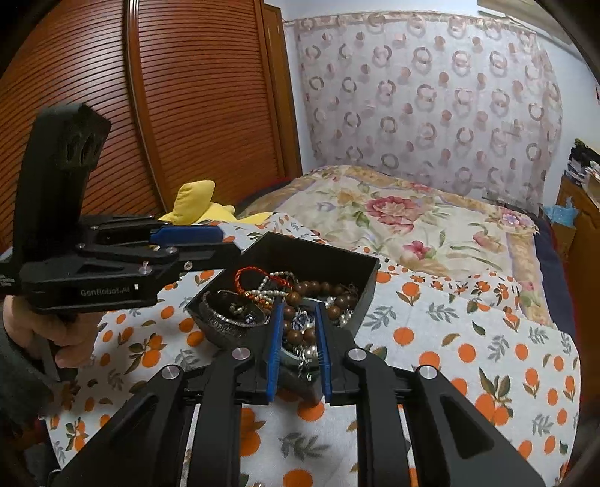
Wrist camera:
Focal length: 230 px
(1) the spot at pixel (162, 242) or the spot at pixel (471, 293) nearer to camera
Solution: the spot at pixel (162, 242)
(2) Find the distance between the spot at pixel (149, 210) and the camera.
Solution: 74.8 cm
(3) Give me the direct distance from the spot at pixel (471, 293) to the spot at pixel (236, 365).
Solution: 56.7 cm
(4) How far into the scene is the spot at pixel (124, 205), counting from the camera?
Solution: 65.2 cm
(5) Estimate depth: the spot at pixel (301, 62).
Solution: 159.7 cm
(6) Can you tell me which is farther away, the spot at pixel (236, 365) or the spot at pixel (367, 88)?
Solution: the spot at pixel (367, 88)
